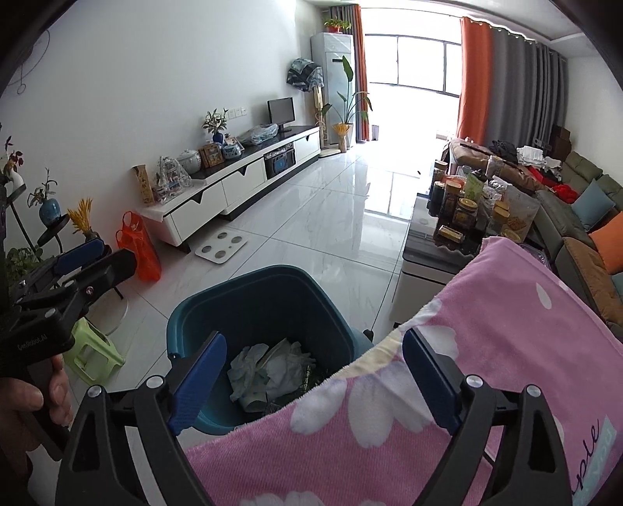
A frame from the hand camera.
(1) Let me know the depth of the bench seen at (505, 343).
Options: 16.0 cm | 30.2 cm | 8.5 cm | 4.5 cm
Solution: 16.0 cm
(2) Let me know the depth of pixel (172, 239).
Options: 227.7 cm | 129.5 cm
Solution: 129.5 cm
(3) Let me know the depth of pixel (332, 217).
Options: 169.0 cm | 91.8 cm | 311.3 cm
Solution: 169.0 cm
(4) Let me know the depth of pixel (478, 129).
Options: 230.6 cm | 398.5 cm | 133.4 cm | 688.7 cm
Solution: 230.6 cm
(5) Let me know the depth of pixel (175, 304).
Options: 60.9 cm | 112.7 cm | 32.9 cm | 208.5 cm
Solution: 112.7 cm
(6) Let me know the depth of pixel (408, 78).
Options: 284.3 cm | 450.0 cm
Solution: 284.3 cm
